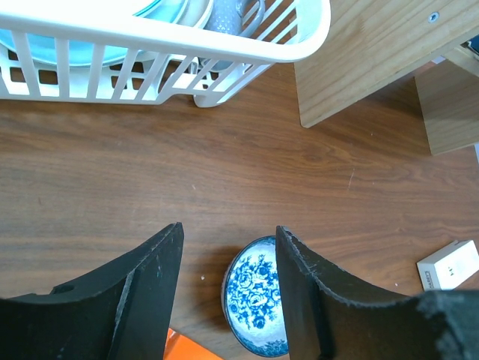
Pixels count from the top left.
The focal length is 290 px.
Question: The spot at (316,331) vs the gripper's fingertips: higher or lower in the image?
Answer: The spot at (316,331) is lower in the image.

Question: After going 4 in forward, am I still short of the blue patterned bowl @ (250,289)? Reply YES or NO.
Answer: NO.

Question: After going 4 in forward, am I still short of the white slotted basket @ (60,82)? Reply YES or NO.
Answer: YES.

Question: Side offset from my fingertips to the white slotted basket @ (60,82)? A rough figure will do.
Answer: From here, 14 cm to the left.

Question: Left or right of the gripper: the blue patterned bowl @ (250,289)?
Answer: Right, as far as I can tell.

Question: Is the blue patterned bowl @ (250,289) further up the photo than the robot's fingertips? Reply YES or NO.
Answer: NO.

